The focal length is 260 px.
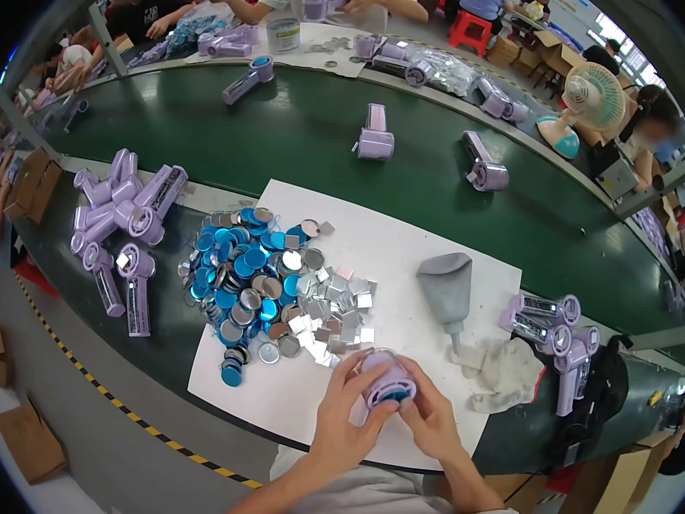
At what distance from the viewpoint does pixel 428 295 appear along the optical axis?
0.363 metres

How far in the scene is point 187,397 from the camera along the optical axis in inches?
12.42

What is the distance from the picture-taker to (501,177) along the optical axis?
42.0 cm

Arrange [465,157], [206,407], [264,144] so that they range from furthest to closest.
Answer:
[264,144] → [465,157] → [206,407]

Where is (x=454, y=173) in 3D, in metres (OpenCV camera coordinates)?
(0.217, -0.167, 0.465)

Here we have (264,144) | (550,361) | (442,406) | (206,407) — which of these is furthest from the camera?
(264,144)

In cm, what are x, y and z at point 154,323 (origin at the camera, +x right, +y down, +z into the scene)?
(-32.2, 10.8, 35.0)

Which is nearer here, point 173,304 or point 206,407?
point 206,407

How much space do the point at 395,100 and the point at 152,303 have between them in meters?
0.677

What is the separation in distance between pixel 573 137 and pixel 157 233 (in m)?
1.074

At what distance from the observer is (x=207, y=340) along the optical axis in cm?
34.2

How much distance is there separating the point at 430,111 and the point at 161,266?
672mm

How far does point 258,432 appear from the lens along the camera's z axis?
0.310 meters

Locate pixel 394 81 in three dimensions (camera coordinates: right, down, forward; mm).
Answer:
(121, -434, 532)

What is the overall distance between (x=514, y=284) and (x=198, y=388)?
556mm

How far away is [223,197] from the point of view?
400 millimetres

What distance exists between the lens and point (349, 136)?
49.1cm

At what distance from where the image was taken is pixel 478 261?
398 millimetres

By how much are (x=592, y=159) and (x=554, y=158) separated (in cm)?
26.8

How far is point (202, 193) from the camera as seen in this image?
0.408m

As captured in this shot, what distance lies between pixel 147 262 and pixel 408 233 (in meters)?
0.437

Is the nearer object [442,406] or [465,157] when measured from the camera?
[442,406]

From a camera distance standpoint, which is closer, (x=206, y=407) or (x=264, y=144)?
(x=206, y=407)
